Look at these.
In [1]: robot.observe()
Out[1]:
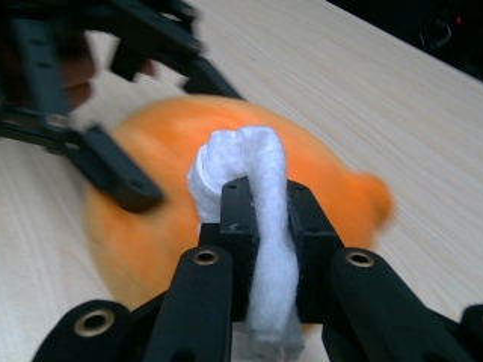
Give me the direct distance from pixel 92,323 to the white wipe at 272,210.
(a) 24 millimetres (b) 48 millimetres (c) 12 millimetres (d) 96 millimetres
b
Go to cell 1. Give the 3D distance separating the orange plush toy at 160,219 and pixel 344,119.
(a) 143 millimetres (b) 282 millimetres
b
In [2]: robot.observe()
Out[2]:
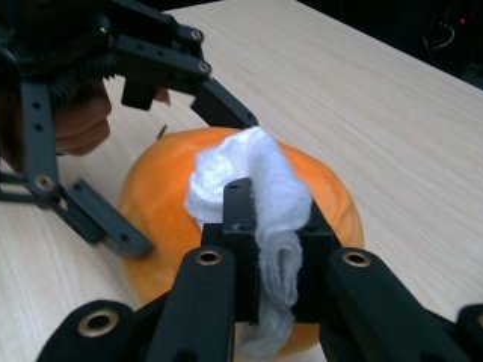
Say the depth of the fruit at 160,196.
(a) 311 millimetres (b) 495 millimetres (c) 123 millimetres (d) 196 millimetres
c
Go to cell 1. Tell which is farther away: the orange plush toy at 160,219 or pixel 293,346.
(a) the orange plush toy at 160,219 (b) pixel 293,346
a
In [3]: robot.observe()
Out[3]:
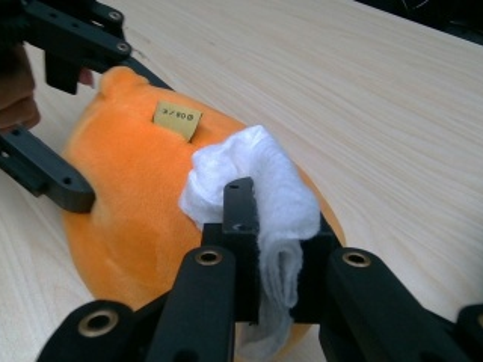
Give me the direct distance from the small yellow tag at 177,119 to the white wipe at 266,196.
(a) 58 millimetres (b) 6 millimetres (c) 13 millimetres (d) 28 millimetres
a
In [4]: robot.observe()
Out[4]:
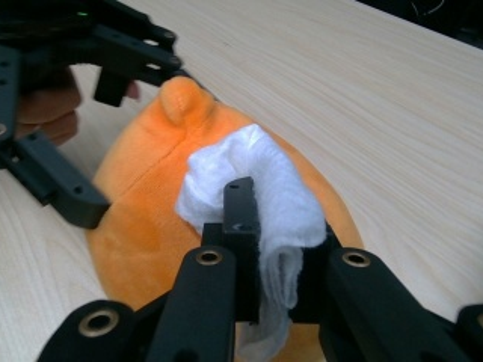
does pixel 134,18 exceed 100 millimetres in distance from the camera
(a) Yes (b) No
a
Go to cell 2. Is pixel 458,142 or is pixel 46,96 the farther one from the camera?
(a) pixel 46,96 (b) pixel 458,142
b
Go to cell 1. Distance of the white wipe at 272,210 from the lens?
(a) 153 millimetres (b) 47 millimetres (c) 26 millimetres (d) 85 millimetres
d
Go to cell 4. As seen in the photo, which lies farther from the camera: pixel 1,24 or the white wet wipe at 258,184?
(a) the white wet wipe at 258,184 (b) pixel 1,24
b
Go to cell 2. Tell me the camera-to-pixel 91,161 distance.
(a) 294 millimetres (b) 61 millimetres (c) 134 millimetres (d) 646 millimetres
a
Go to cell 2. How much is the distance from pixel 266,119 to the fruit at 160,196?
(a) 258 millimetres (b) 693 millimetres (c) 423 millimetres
a
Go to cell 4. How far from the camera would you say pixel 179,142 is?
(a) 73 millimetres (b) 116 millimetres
b
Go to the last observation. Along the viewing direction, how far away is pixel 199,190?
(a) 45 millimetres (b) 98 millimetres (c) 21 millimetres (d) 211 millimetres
b
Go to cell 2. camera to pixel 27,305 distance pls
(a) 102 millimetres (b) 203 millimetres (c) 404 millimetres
b
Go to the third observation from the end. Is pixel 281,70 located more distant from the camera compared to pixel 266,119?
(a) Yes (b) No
a
